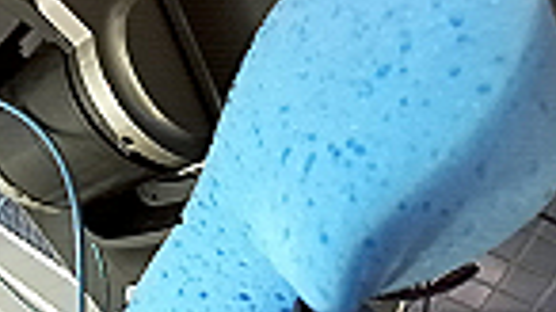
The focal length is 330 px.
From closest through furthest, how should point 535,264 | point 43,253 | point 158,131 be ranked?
point 158,131, point 535,264, point 43,253

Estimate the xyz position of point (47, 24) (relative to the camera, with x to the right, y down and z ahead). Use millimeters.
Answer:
(-120, -68, 168)

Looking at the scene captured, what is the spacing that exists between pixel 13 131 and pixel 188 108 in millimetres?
126

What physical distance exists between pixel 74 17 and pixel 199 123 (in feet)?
0.28

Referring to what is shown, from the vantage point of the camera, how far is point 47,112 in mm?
196

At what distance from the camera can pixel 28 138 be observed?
0.708ft

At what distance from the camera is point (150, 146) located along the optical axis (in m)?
0.19

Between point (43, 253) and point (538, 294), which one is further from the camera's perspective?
point (43, 253)

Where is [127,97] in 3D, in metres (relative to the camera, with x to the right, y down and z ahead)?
(-0.083, -0.033, 0.181)

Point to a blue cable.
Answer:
(66, 176)

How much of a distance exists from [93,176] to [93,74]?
79 mm

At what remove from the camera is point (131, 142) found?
0.19 meters

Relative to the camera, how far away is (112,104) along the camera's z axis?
177 millimetres

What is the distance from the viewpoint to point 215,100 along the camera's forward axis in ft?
0.71

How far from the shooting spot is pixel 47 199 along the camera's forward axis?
0.25 metres

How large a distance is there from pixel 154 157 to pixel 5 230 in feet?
3.75

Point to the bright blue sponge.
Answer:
[382, 157]

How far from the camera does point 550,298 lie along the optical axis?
0.48m

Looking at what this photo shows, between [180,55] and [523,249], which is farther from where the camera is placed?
[523,249]
